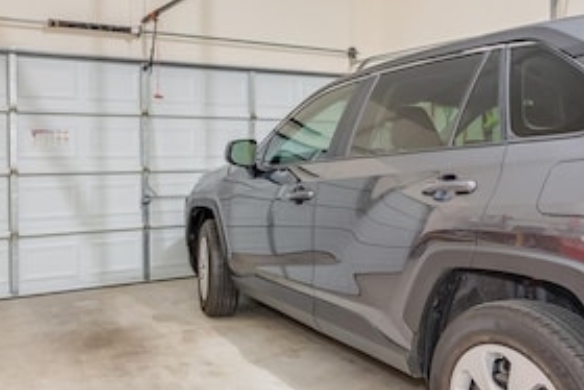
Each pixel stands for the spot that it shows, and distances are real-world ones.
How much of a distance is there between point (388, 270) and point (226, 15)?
4.26 m

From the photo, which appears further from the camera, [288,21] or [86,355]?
[288,21]

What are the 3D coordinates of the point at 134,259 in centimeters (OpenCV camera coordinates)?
(-163, 64, 528)

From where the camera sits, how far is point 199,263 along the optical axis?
4.22 meters

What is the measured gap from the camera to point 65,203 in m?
4.90

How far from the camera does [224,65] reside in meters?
5.64

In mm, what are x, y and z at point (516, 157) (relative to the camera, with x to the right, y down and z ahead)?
(711, -132, 1806)

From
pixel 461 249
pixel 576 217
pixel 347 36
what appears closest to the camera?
pixel 576 217

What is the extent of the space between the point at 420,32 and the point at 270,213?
3.96 metres

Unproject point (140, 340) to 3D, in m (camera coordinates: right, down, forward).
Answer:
(-1.04, 0.97, 3.56)

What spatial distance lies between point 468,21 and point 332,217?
12.8ft

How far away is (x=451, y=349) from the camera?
1.96 metres

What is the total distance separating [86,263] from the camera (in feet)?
16.5

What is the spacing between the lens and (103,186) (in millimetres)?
5065

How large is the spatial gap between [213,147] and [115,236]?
4.60 ft

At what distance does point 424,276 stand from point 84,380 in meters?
1.98

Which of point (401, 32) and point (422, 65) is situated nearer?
point (422, 65)

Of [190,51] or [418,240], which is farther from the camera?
[190,51]

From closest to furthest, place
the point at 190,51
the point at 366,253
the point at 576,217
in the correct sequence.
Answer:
the point at 576,217 < the point at 366,253 < the point at 190,51

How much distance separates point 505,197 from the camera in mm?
1790

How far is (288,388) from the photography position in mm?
2896

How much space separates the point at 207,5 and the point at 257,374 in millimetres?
4008

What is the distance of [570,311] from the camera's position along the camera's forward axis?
1751 millimetres
